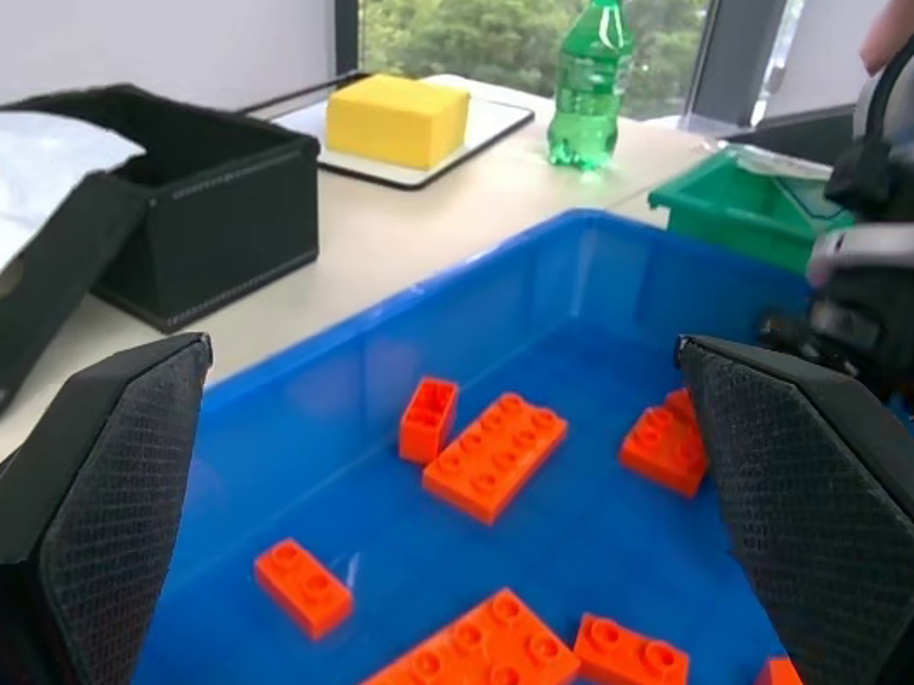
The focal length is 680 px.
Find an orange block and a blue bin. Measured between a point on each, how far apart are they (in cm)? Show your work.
Orange block: pixel (315, 599), depth ≈ 20.5 cm
Blue bin: pixel (568, 313), depth ≈ 37.2 cm
Gap in the image plane ≈ 14.9 cm
Depth gap = 37.2 - 20.5 = 16.7 cm
Total distance = sqrt(gap in the image plane^2 + depth gap^2) = sqrt(14.9^2 + 16.7^2) = 22.4 cm
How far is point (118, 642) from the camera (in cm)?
6.7
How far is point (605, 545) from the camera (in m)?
0.238
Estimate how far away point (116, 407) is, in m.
0.071
